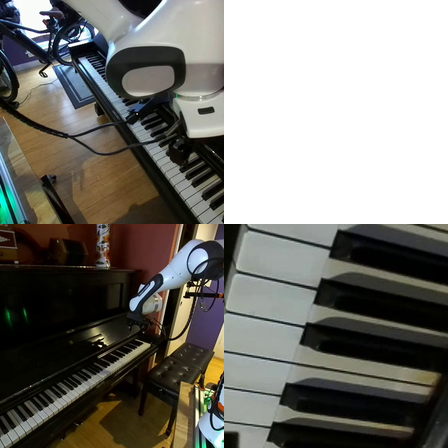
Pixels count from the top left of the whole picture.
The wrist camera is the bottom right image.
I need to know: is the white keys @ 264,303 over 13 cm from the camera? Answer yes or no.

Yes

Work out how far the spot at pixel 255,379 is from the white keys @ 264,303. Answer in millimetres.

49 mm

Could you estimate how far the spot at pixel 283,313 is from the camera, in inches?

12.6 in

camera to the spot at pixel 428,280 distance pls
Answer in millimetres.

322 mm

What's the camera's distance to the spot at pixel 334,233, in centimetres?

29.9 cm

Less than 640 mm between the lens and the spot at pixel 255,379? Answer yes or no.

Yes

